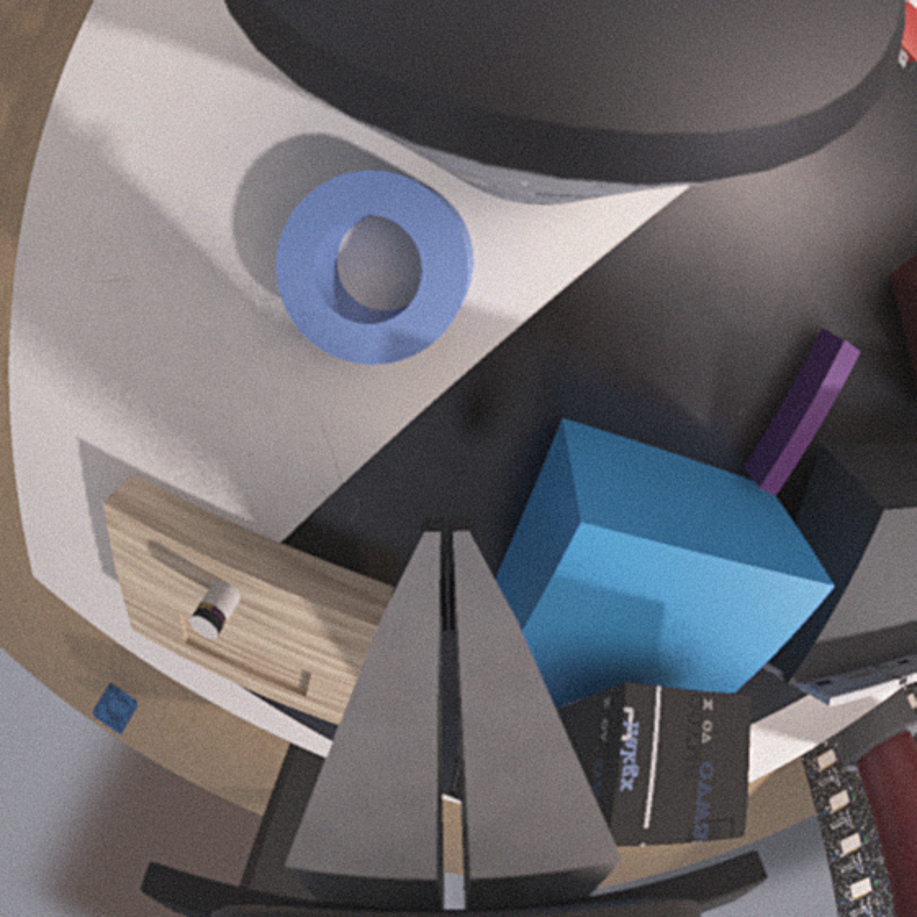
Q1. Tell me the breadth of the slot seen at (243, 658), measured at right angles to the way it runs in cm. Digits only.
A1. 3

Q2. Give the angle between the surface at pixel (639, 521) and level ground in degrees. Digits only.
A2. 90

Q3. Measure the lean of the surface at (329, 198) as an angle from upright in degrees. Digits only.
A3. 90

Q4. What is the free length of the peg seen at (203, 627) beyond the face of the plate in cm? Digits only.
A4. 2

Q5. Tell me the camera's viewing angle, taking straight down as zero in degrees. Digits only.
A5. 31

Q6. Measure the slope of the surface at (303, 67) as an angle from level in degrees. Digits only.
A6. 45

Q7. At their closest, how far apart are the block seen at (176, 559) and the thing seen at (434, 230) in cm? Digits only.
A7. 11

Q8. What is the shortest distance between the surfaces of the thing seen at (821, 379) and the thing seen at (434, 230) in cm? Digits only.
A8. 12

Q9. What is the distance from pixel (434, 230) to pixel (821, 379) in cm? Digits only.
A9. 13

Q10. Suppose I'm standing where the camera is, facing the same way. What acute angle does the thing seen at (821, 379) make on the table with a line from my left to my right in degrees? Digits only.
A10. 72

